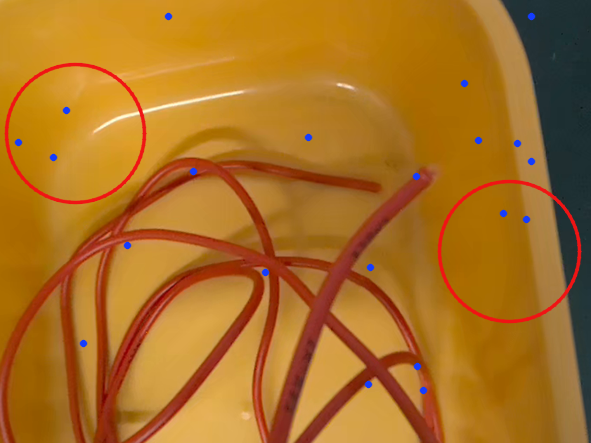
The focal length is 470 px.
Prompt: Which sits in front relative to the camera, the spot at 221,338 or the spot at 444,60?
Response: the spot at 444,60

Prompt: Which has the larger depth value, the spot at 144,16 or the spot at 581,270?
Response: the spot at 581,270

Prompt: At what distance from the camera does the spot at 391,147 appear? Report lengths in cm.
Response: 16.7 cm

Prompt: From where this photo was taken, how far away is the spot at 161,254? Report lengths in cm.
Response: 17.0 cm

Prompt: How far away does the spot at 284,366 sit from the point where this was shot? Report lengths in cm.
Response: 16.3 cm

